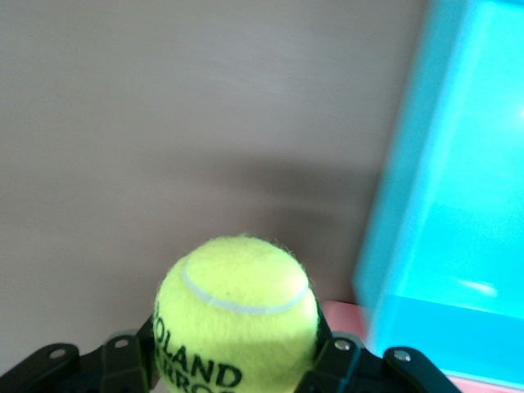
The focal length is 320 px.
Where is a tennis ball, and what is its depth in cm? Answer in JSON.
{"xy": [235, 317], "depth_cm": 10.9}
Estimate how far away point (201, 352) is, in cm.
10.4
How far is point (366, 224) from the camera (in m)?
0.331
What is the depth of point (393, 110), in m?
0.300
